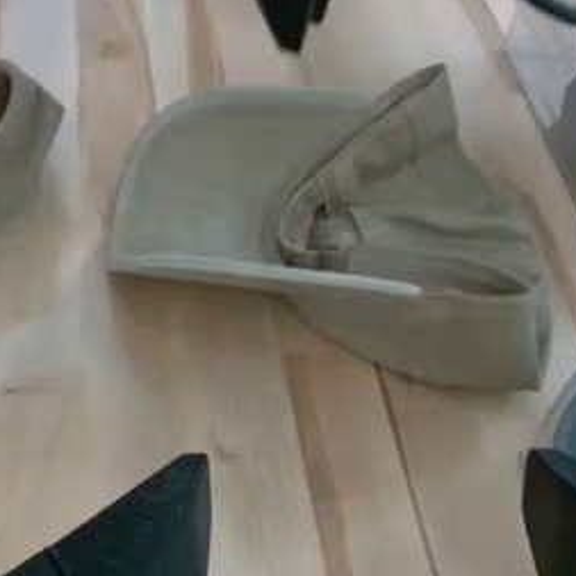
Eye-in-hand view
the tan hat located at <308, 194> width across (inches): 8.5
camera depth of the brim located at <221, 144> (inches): 15.2
